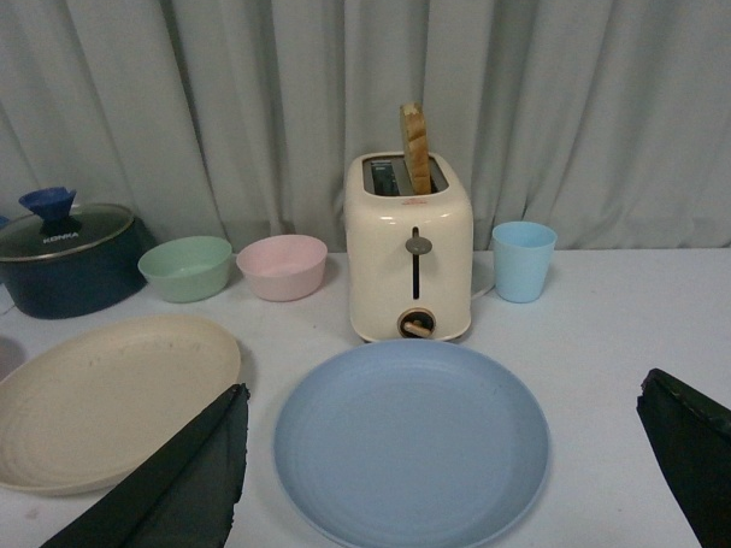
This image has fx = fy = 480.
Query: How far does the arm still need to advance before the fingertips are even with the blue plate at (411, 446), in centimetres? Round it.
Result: 21 centimetres
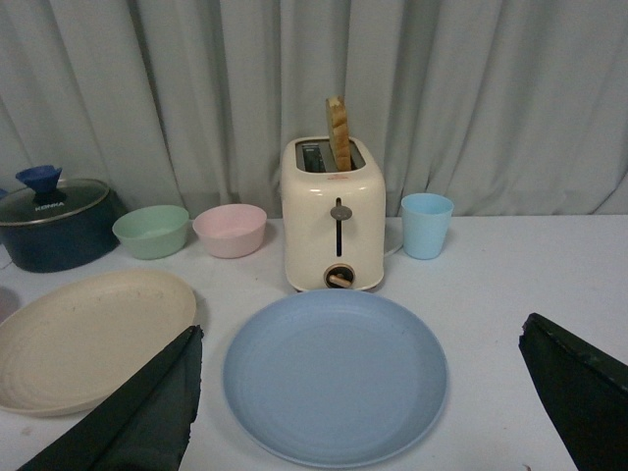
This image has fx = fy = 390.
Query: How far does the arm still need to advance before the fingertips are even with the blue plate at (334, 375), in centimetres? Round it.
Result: 21 centimetres
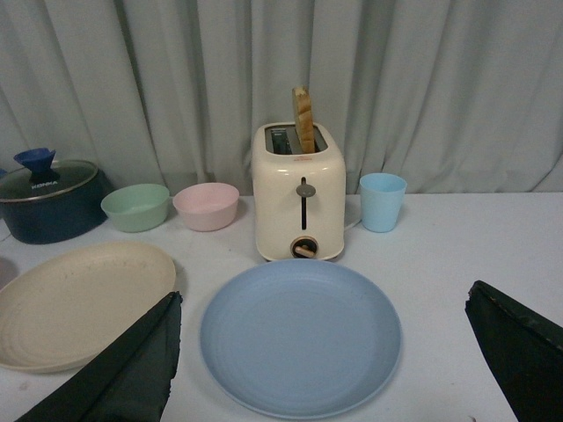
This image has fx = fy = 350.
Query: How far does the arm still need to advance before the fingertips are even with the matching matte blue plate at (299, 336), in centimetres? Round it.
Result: 21 centimetres
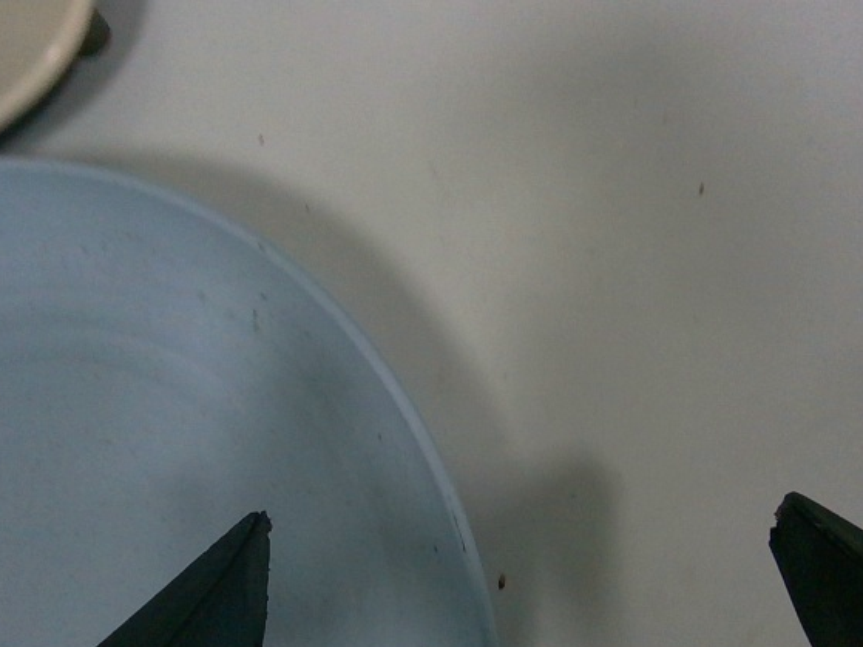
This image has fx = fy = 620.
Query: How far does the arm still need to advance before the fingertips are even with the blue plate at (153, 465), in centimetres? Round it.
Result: 4 centimetres
